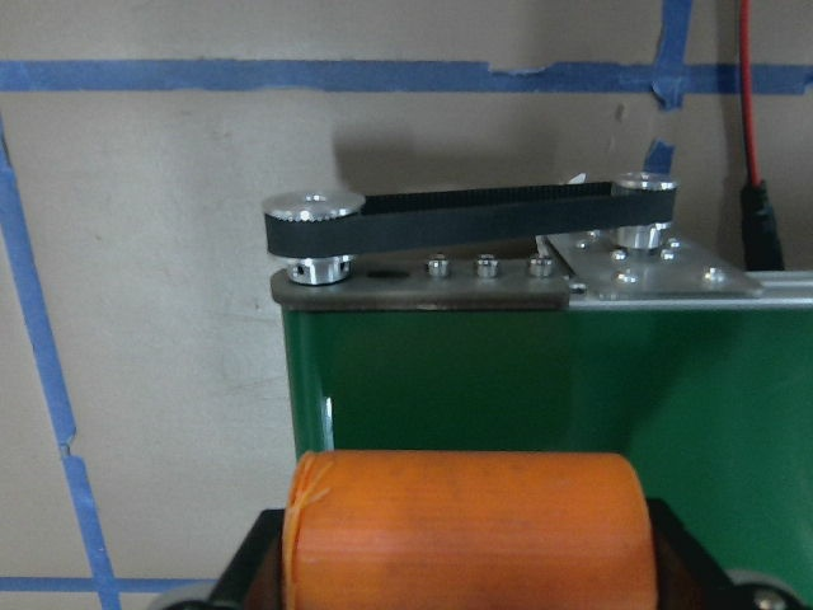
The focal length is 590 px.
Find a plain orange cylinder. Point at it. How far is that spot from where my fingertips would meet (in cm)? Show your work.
Where the fingertips would meet: pixel (455, 518), depth ≈ 16.0 cm
Plain orange cylinder: pixel (399, 530), depth ≈ 13.6 cm
Ahead = object depth - fingertip depth = 13.6 - 16.0 = -2.4 cm
Right of the fingertips ≈ -1.5 cm
Down from the fingertips ≈ -0.6 cm
Total distance = sqrt(ahead^2 + right^2 + down^2) = sqrt((-2.4)^2 + (-1.5)^2 + (-0.6)^2) = 2.9 cm
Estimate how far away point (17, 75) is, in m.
0.202
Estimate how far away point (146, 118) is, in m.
0.208
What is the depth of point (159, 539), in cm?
28.4
